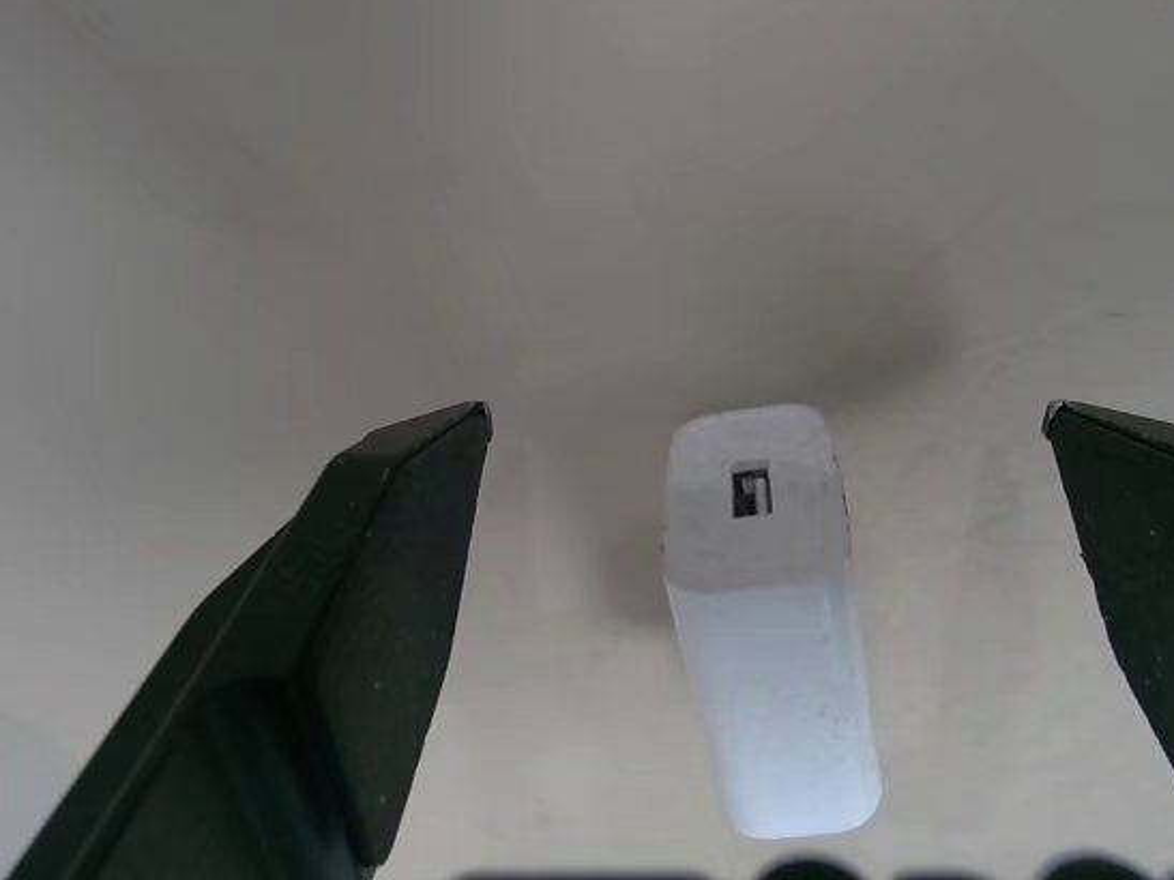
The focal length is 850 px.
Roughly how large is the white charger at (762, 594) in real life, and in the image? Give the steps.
Real size ≈ 6.0 cm
Edge pixels: (739, 412), (793, 836)
Apparent size = √((793 - 739)² + (836 - 412)²) = 427 px
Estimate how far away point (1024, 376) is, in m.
0.121
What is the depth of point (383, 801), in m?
0.069
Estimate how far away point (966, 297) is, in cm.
11.5
